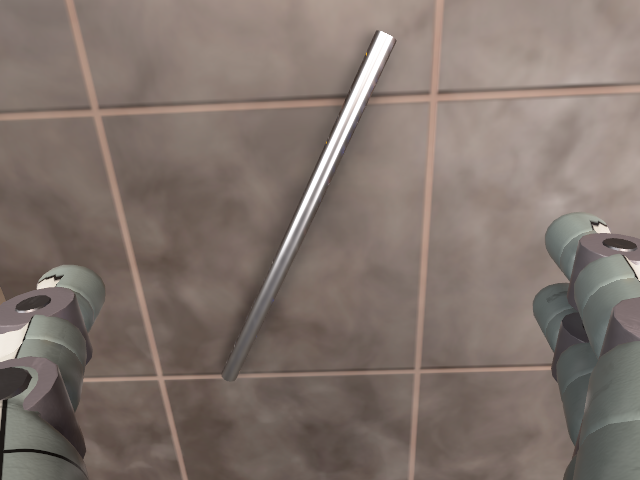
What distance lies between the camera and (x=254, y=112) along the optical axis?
19.8 cm

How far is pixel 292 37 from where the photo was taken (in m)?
0.186

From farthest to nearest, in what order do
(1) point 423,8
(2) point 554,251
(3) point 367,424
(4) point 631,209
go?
(3) point 367,424, (4) point 631,209, (1) point 423,8, (2) point 554,251

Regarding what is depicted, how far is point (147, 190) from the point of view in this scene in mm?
214

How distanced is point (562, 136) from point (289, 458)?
0.258 metres

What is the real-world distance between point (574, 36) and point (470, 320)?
15.0 cm

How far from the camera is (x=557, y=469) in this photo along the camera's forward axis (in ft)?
0.948

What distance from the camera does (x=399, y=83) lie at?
0.193 meters

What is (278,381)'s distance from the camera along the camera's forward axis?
262 mm

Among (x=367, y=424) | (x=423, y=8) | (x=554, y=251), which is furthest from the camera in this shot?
(x=367, y=424)

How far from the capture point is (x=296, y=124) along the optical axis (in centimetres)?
20.0

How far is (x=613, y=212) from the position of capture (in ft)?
0.707

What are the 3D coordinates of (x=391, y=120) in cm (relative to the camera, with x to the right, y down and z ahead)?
(3.4, -5.7, 19.9)

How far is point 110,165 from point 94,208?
0.086 feet

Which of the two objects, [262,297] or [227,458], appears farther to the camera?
[227,458]

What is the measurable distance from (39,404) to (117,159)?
161mm

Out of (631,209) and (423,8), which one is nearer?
(423,8)

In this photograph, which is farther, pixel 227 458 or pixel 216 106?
pixel 227 458

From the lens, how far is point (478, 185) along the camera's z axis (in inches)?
8.30

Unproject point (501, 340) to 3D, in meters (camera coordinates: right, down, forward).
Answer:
(0.108, 0.060, 0.248)

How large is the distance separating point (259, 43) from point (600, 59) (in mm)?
153

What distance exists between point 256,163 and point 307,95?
4.1 cm

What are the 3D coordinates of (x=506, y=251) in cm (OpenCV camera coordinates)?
(10.0, 0.6, 22.5)
